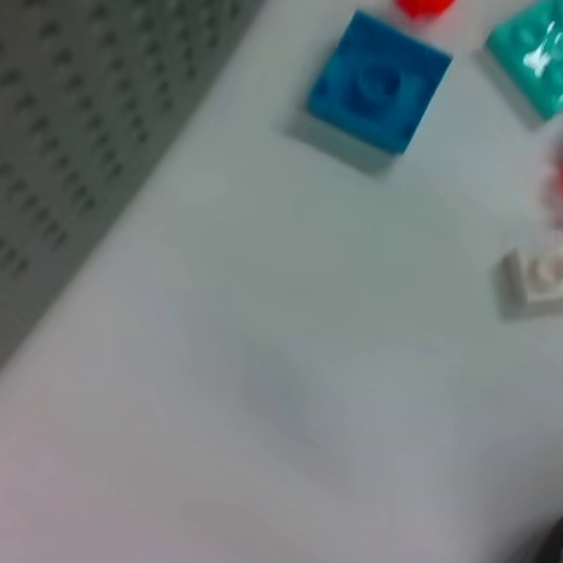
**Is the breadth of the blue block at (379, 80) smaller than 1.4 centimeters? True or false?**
false

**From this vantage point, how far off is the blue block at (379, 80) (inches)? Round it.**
10 inches or so.

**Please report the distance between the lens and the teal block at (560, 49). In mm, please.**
It's roughly 269 millimeters from the lens.

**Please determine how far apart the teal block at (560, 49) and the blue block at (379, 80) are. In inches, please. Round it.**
Best guess: 2 inches.

